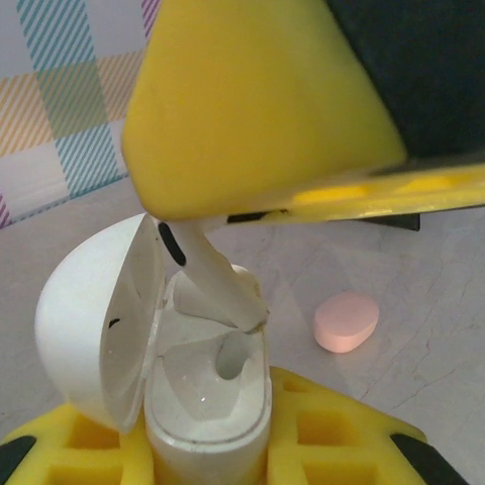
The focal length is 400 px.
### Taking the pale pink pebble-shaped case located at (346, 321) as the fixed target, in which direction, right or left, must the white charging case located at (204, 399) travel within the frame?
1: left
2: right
2: right

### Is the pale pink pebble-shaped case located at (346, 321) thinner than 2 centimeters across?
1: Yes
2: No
2: No

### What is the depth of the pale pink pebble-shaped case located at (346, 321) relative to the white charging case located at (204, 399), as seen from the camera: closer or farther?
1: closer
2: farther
2: farther

